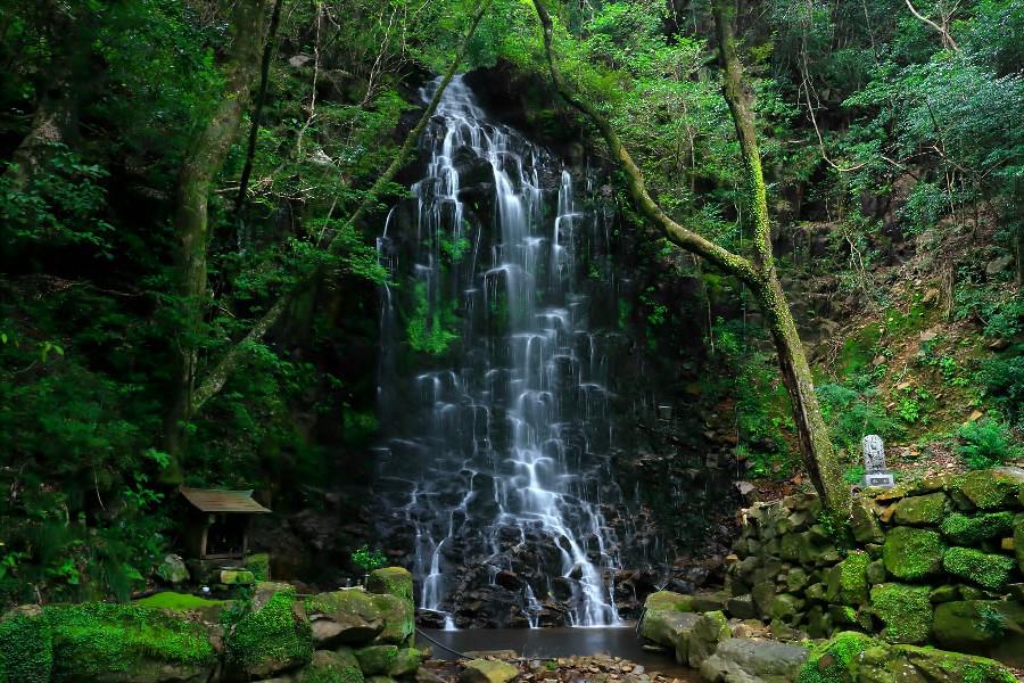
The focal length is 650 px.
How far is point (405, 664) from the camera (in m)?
6.223
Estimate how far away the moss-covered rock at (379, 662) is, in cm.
589.1
